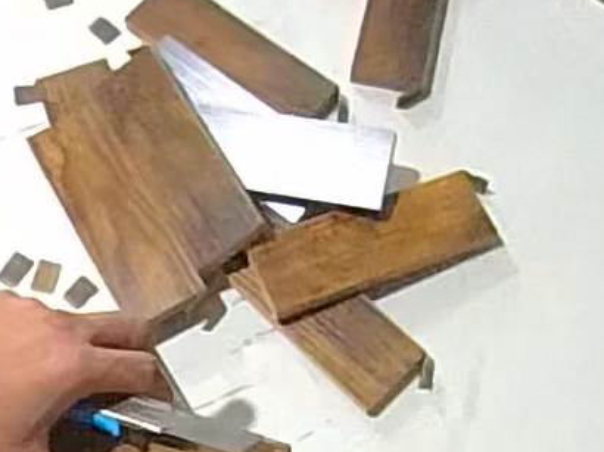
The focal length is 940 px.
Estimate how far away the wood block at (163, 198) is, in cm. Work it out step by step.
Endpoints: (73, 68), (205, 295)
Real size ≈ 19.3 cm
Apparent size = √((205 − 73)² + (295 − 68)²) = 263 px
Distance from the camera = focal length × real size ÷ apparent size = 940 × 19.3 ÷ 263 = 69.0 cm
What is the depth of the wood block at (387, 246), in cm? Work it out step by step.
Endpoints: (254, 285), (486, 211)
Real size ≈ 17.7 cm
Apparent size = √((486 − 254)² + (285 − 211)²) = 244 px
Distance from the camera = focal length × real size ÷ apparent size = 940 × 17.7 ÷ 244 = 68.2 cm
